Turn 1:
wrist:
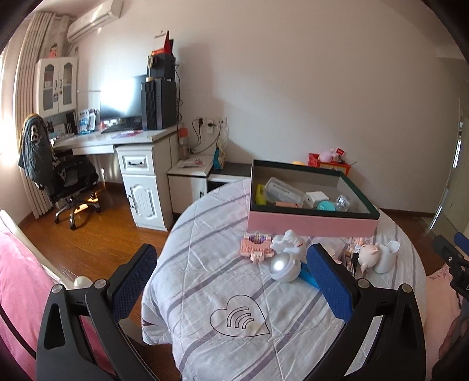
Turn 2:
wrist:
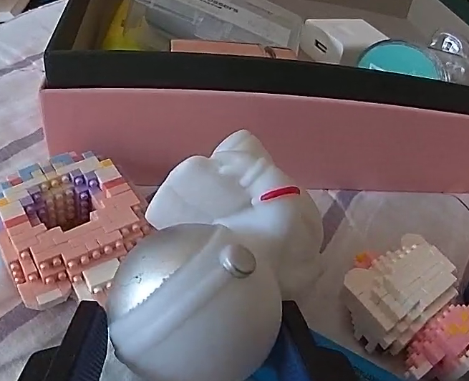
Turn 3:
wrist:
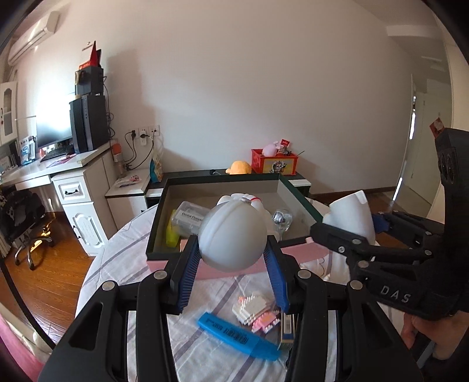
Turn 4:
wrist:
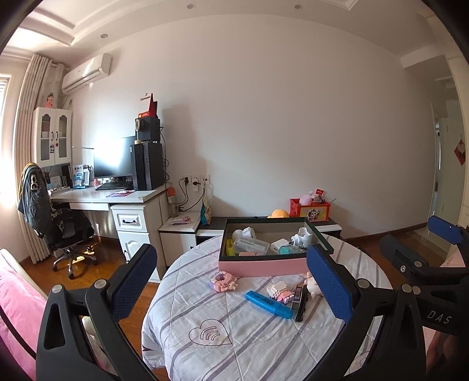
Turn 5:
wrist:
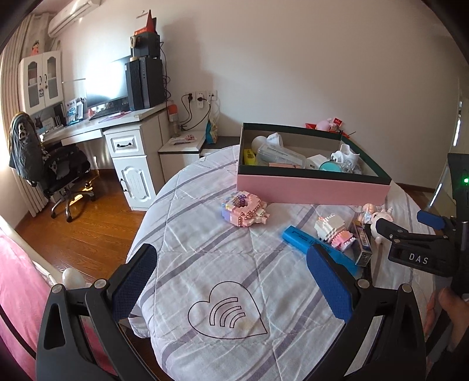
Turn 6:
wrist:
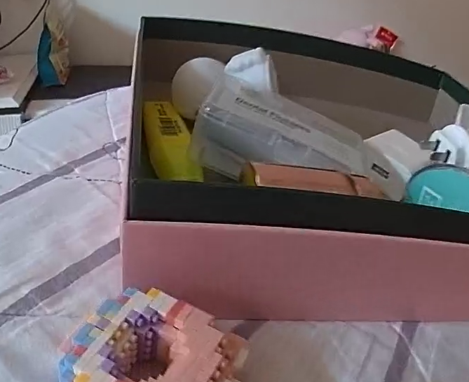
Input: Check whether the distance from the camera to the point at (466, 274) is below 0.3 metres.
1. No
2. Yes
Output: 2. Yes
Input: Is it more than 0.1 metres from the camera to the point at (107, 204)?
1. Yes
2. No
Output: 1. Yes
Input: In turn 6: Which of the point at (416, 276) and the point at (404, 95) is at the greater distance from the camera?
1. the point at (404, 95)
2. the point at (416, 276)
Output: 1. the point at (404, 95)
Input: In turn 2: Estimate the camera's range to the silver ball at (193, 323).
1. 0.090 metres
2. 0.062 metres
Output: 1. 0.090 metres
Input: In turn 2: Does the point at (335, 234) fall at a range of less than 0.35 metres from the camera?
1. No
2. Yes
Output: 2. Yes
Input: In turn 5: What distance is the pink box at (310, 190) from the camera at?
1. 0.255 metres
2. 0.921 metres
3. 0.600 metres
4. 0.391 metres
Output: 1. 0.255 metres
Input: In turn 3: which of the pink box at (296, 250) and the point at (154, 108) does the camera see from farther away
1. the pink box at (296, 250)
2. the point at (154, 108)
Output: 2. the point at (154, 108)
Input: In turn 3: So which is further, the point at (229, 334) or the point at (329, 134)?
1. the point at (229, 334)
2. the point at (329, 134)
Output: 2. the point at (329, 134)
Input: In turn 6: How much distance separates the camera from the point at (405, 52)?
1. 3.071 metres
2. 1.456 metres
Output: 2. 1.456 metres
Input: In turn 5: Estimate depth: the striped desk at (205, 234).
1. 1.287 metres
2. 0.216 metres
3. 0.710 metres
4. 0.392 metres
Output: 2. 0.216 metres
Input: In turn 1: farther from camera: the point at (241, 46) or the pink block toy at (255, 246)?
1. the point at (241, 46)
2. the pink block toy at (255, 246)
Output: 1. the point at (241, 46)
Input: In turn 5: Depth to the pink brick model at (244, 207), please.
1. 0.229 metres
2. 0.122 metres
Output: 1. 0.229 metres
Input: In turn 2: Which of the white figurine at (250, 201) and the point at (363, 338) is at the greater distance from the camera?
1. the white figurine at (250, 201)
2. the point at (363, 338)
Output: 2. the point at (363, 338)
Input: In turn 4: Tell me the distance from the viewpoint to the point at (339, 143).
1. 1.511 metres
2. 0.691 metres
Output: 1. 1.511 metres
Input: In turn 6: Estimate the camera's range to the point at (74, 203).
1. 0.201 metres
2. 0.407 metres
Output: 1. 0.201 metres
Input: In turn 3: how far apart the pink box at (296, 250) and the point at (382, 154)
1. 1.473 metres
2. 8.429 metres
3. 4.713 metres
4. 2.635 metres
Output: 4. 2.635 metres
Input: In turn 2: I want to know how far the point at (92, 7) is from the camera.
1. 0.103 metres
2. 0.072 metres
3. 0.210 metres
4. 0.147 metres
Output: 3. 0.210 metres
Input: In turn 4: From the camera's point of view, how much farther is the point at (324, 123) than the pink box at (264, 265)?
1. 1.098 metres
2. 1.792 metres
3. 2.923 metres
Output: 1. 1.098 metres
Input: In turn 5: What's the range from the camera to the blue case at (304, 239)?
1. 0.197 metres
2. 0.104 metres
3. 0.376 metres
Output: 1. 0.197 metres
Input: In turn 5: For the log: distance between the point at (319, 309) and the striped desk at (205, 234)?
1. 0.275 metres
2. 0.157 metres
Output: 2. 0.157 metres
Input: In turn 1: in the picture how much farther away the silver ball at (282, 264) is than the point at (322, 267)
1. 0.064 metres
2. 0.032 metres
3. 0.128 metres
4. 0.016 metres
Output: 3. 0.128 metres
